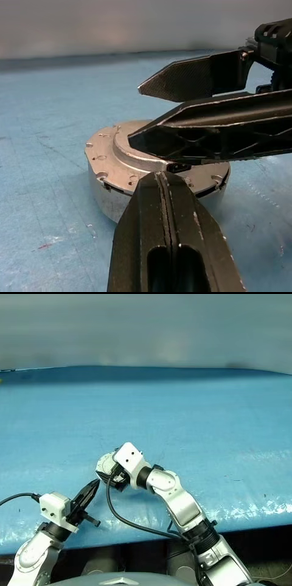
### Check which of the motor housing at (x=102, y=198) and the spot at (x=186, y=143) is farther from the camera.
The motor housing at (x=102, y=198).

### Who is nearer to the camera, the spot at (x=49, y=146) or the spot at (x=48, y=269)?
The spot at (x=48, y=269).

### How far into the scene is the spot at (x=108, y=154), counting from the camera?
139 mm.

